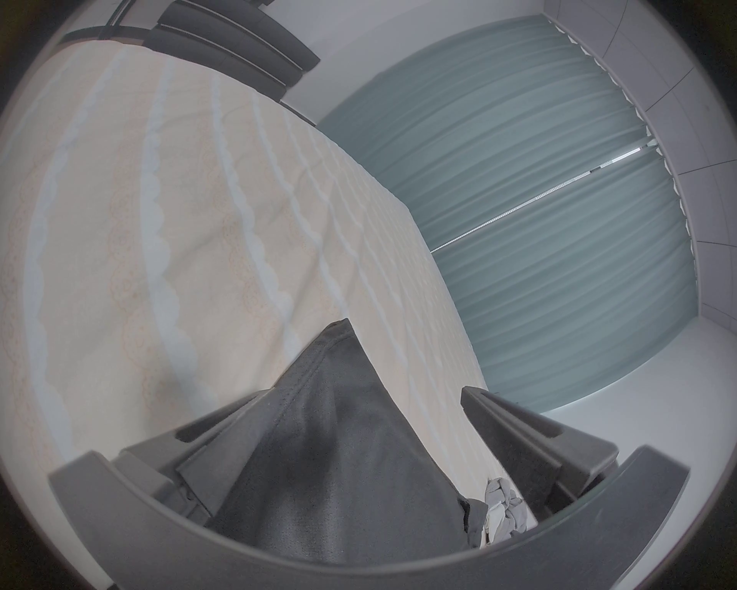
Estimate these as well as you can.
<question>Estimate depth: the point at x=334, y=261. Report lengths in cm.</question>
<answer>Looks like 22.8 cm.</answer>
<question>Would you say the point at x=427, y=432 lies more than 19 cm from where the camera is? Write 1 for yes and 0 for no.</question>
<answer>1</answer>
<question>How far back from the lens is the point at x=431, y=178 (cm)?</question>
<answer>Around 128.8 cm.</answer>
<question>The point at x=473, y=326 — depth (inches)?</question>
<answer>Looks like 54.2 in.</answer>
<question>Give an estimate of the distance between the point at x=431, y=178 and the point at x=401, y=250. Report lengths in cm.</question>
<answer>The distance is about 112.0 cm.</answer>
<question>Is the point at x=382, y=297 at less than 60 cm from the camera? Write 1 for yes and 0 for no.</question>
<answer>1</answer>
